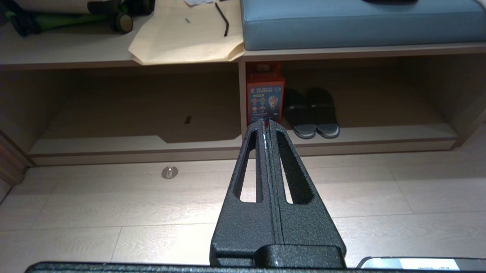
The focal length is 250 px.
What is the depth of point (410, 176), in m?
0.877
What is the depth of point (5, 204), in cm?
82.6
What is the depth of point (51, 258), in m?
0.693
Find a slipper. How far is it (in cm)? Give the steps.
Position in the image: (297, 114)
Edges: (286, 118), (309, 108)
Size in pixels = sqrt((309 - 286)^2 + (118 - 108)^2) = 25 px
Real size ≈ 9.9 cm
Depth = focal length * real size / size in pixels = 250 * 9.9 / 25 = 99.0 cm
